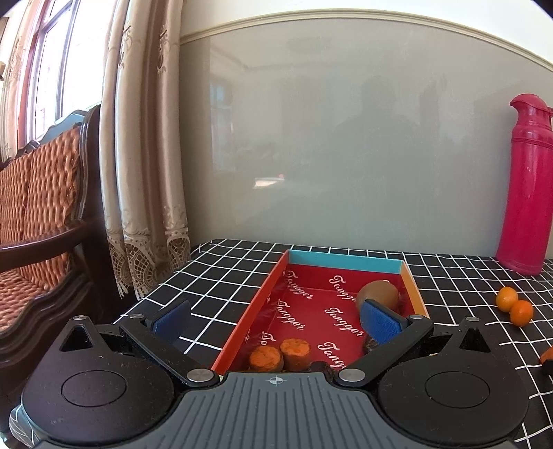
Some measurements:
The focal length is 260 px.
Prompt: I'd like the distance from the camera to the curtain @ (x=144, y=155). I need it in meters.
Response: 0.504 meters

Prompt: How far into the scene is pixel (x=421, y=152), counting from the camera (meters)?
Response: 0.456 meters

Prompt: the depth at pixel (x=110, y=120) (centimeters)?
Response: 43.8 centimeters

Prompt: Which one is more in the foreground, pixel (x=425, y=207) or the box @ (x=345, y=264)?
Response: the box @ (x=345, y=264)

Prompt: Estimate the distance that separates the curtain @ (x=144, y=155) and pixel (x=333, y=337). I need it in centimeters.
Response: 52.1 centimeters

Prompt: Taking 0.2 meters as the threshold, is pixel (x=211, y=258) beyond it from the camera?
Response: yes

